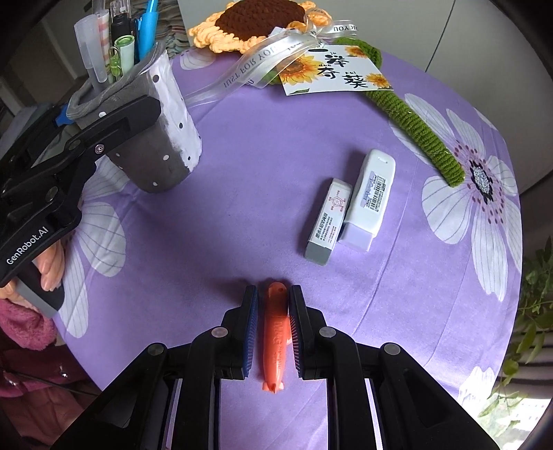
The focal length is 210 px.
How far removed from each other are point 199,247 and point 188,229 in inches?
0.65

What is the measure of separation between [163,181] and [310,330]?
140 mm

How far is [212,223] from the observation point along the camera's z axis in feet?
0.47

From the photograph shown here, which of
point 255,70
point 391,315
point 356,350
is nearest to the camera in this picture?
point 356,350

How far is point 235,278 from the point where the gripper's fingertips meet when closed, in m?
0.03

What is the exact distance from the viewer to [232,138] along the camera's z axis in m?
0.16

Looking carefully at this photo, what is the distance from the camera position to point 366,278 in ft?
0.42

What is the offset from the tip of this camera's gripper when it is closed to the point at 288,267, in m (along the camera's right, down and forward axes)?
(0.008, -0.018, 0.003)

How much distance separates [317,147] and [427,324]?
0.16m

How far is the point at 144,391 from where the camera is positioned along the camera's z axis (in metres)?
0.04

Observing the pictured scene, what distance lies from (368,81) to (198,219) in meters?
0.20

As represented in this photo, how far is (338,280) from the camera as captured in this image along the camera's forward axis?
0.13m

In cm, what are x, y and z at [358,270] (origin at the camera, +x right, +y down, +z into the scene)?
(5.5, 2.2, 13.1)

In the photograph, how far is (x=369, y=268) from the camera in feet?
0.43

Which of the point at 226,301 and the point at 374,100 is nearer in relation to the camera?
the point at 226,301

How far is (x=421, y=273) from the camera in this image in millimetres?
129

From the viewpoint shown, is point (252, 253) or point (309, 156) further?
point (309, 156)

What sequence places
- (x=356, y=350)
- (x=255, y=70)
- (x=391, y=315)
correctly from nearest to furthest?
(x=356, y=350) < (x=391, y=315) < (x=255, y=70)

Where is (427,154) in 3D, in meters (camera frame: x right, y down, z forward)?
(0.146, -0.078, 0.155)

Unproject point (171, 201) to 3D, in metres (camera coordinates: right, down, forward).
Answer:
(-0.079, -0.027, 0.148)

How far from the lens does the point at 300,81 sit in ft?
0.51

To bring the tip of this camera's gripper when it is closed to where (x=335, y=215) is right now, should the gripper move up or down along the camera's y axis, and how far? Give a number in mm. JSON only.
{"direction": "up", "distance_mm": 50}

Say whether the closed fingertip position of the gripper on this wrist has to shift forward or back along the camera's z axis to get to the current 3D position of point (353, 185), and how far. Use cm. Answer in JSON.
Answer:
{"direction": "forward", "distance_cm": 2.0}

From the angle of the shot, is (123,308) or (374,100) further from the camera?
(374,100)

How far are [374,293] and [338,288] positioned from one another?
26mm

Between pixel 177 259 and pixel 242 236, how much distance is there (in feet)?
0.16

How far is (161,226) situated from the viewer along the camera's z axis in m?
0.14
